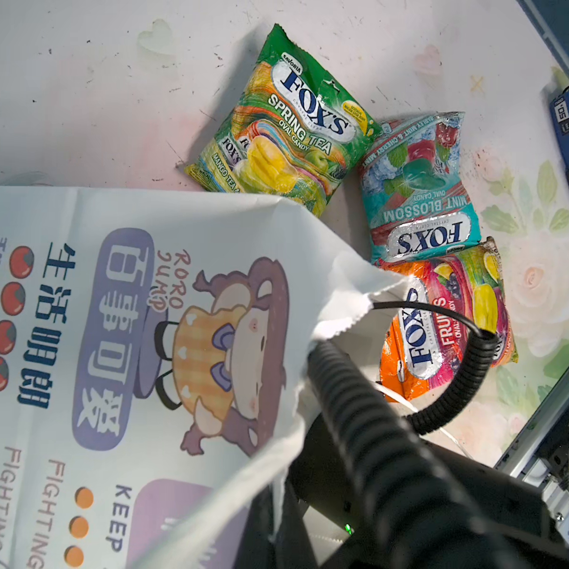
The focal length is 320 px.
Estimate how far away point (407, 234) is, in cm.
31.3
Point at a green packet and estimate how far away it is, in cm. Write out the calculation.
Location: (298, 133)
Opposite edges: (237, 103), (347, 171)
Span in pixels = √((347 − 237)² + (171 − 103)²) = 129 px
Real span ≈ 11.5 cm
Depth = focal length × real span / span in pixels = 320 × 11.5 / 129 = 28.5 cm
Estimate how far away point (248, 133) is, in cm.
28.0
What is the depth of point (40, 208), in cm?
15.5
